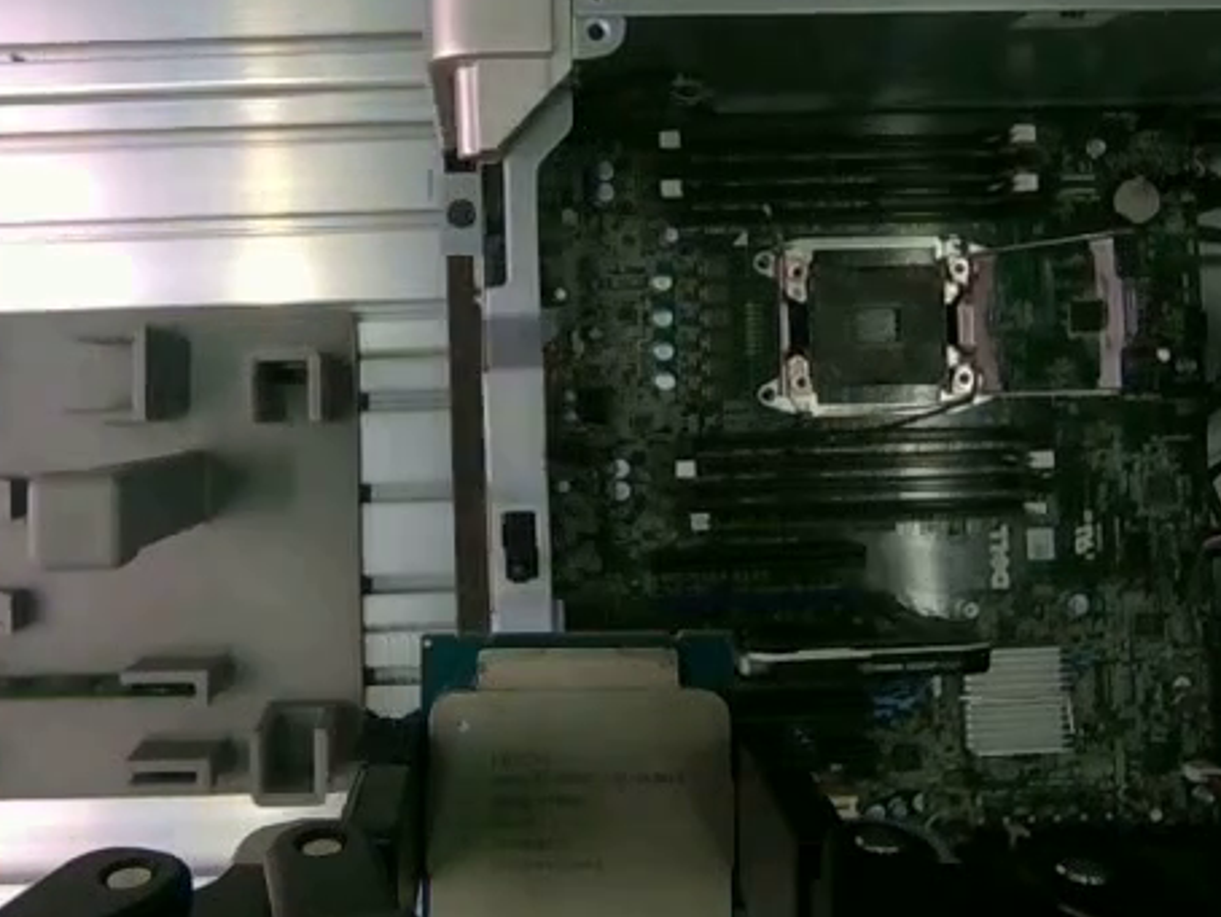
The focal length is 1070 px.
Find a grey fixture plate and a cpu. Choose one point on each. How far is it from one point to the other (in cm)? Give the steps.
Grey fixture plate: at (103, 557), depth ≈ 31.7 cm
Cpu: at (571, 797), depth ≈ 14.3 cm
Difference across the image ≈ 13.1 cm
Depth difference = 31.7 − 14.3 = 17.4 cm
Distance = √(difference across the image² + depth difference²) = √(13.1² + 17.4²) = 21.8 cm
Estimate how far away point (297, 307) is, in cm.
46.3
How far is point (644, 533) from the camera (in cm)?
44.7
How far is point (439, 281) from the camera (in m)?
0.468
